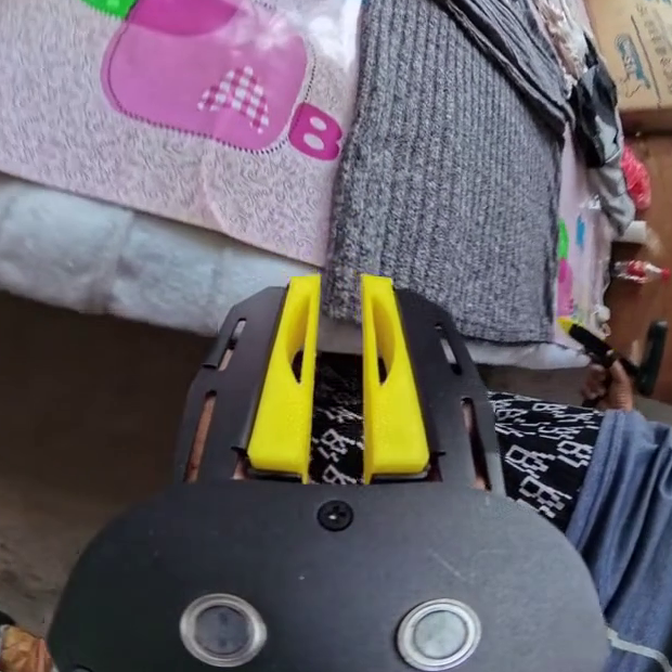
How much distance separates the camera from the spot at pixel 331,133?
A. 39.9 cm B. 11.4 cm C. 21.3 cm
C. 21.3 cm

How far away from the viewer does the spot at pixel 232,295 sit?
A. 20.9 cm B. 43.8 cm C. 9.9 cm
A. 20.9 cm

Seen from the camera, which is farther off, the spot at pixel 539,356 or the spot at pixel 318,155?
A. the spot at pixel 318,155 B. the spot at pixel 539,356
B. the spot at pixel 539,356

How far away does the spot at pixel 74,270 sit from the point where this was shot?
A. 27.9 cm B. 14.8 cm
B. 14.8 cm

The spot at pixel 499,352 vs the spot at pixel 246,234: is the first one nearer the camera?
A. Yes B. No
B. No

